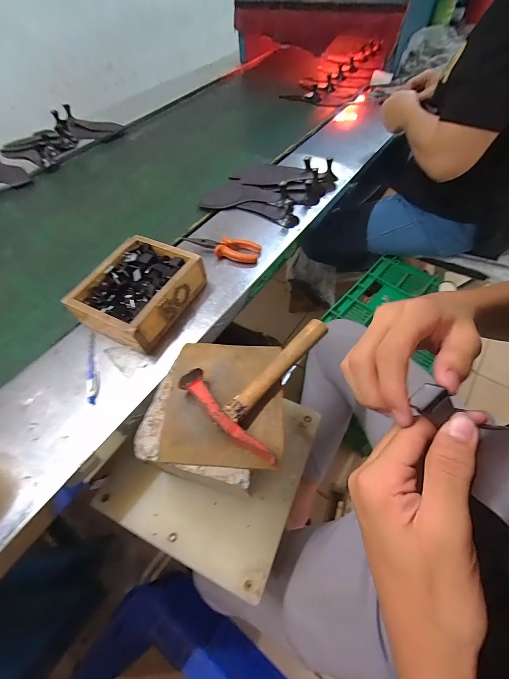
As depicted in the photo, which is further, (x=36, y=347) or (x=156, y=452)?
(x=36, y=347)

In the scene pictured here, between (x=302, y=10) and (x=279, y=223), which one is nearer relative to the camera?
(x=279, y=223)

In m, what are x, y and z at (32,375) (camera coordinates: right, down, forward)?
(-0.345, 0.056, 0.452)

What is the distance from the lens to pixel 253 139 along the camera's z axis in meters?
1.010

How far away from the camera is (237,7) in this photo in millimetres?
1169

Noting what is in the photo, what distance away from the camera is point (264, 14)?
1.056 m

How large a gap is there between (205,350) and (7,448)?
29.2 cm

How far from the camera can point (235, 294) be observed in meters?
0.520

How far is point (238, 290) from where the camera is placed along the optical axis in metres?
0.527

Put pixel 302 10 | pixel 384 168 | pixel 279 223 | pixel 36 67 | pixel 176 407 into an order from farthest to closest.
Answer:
1. pixel 36 67
2. pixel 302 10
3. pixel 384 168
4. pixel 279 223
5. pixel 176 407

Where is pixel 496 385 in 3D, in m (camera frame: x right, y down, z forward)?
(0.992, 0.188, 1.189)

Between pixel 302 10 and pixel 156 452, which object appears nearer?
pixel 156 452

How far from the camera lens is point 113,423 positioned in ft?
1.335

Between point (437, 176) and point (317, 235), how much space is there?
0.366 m

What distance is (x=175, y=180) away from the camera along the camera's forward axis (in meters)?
0.752

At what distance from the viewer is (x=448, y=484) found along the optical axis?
148 mm

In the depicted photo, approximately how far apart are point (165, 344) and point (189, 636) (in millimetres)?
682

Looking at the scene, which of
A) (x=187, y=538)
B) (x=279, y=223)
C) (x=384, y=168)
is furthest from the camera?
(x=384, y=168)

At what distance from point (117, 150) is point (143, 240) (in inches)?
23.03

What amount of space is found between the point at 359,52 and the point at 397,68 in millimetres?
307

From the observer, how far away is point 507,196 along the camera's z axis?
65.9 cm

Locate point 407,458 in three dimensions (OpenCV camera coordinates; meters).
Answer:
(0.090, 0.070, 0.171)

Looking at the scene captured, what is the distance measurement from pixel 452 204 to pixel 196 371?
0.728 metres
